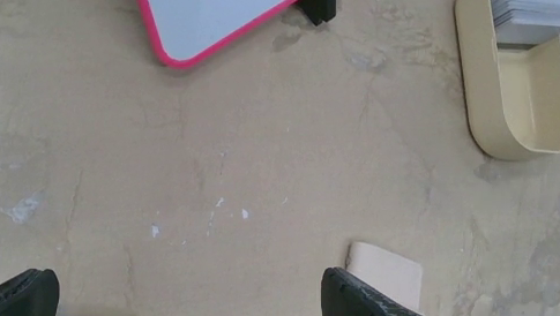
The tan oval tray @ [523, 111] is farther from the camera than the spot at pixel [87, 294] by 258 millimetres.
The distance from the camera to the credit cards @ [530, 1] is 505 millimetres.
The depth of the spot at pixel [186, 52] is 350 millimetres.
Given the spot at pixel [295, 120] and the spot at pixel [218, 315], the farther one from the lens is the spot at pixel [295, 120].
